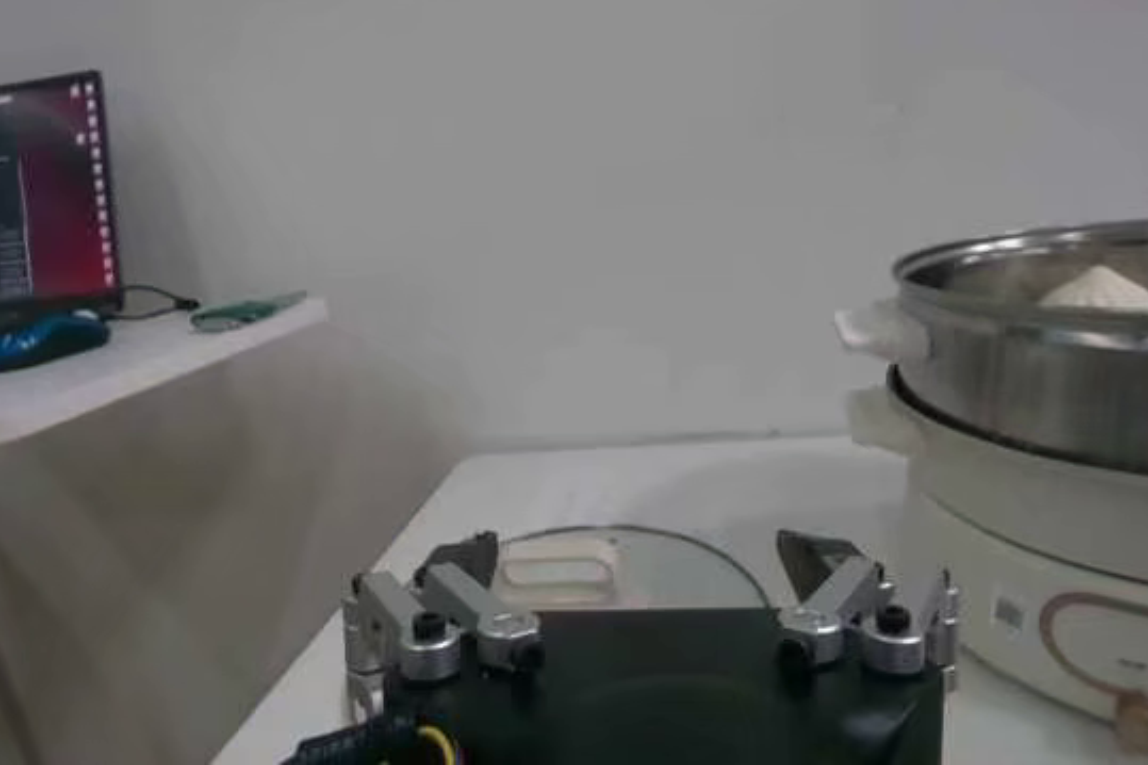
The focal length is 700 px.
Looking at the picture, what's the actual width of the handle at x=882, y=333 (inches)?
Approximately 1.9 inches.
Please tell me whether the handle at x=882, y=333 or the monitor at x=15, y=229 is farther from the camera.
I think the monitor.
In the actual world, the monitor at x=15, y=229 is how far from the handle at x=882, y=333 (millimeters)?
It comes to 877 millimeters.
